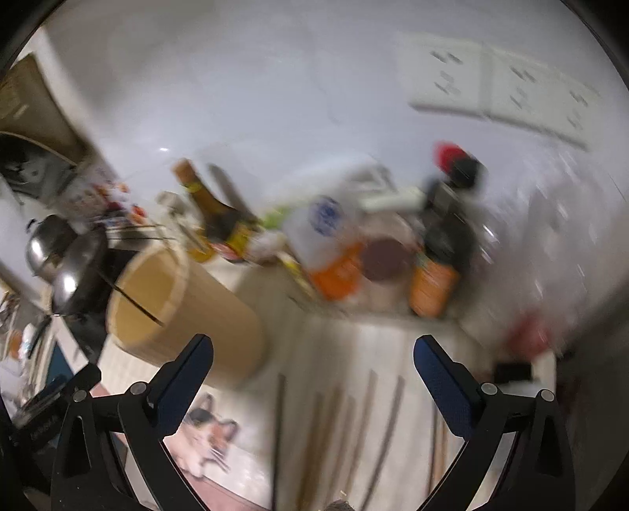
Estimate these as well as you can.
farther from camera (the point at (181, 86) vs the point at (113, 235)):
The point at (113, 235)
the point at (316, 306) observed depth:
37.9 cm
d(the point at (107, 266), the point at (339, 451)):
73.3 cm
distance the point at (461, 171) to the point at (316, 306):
28.8 cm
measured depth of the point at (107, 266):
51.7 cm
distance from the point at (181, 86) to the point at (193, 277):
27.1 cm
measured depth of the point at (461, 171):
14.5 cm
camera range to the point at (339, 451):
25.9 cm
